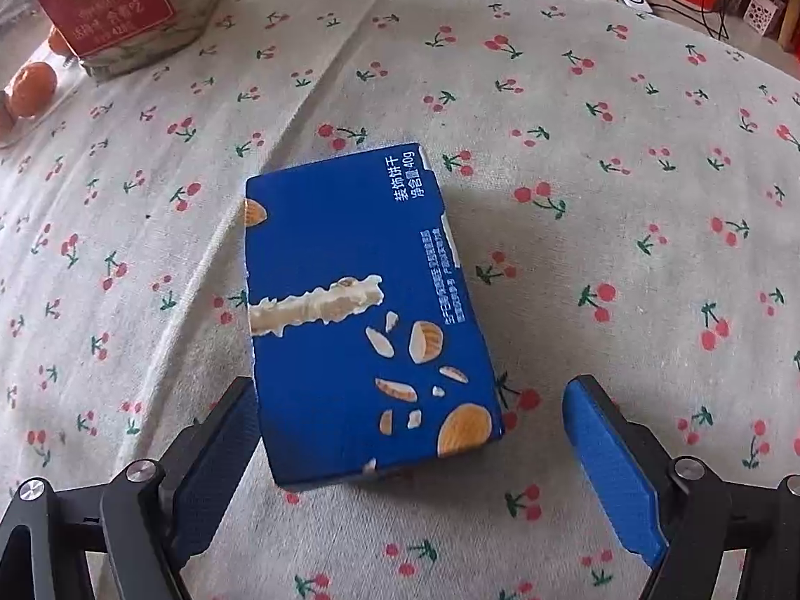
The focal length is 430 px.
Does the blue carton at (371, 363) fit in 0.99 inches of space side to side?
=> No
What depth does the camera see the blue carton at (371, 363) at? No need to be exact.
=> 10 centimetres
